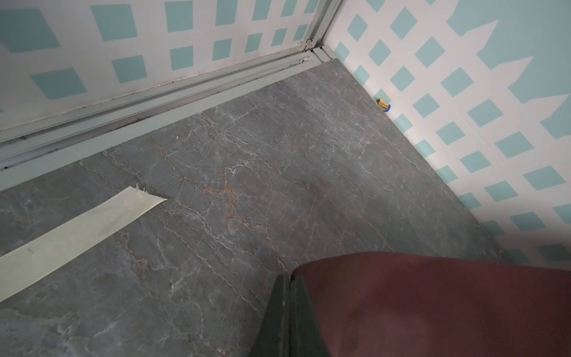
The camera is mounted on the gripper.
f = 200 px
I wonder if point [167, 207] is further away from the camera than point [406, 56].
Answer: Nope.
What is the distance between the camera and point [68, 122]? A rough figure will do.
Answer: ~20 centimeters.
By how much does the camera's distance to point [388, 212] exceed its distance to point [293, 236]? A rough figure will do.
Answer: ~6 centimeters.
Quick one: depth of point [398, 224]? A rough figure will do.
Answer: ~26 centimeters.
Looking at this photo, what's the depth of point [117, 265]? A rough figure will do.
Answer: ~14 centimeters.
What's the distance between point [117, 265] and point [398, 224]? A rough figure will do.
Answer: ~29 centimeters.
